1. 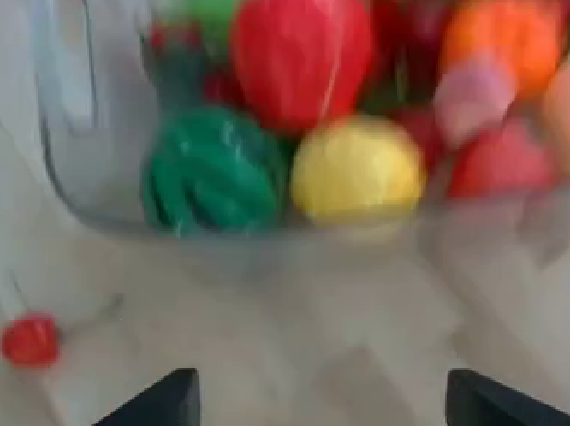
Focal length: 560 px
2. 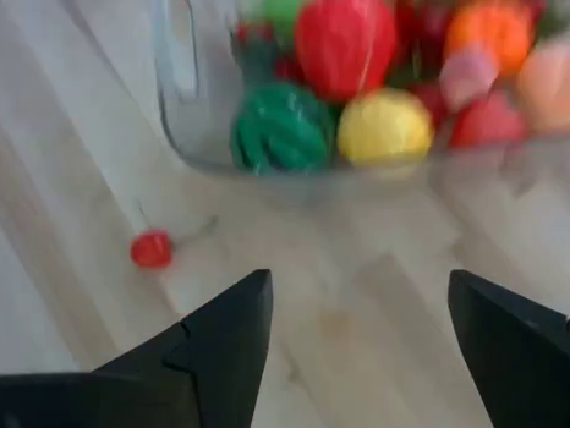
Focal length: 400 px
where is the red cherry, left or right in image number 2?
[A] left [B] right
A
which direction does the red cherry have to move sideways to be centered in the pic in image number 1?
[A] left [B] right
B
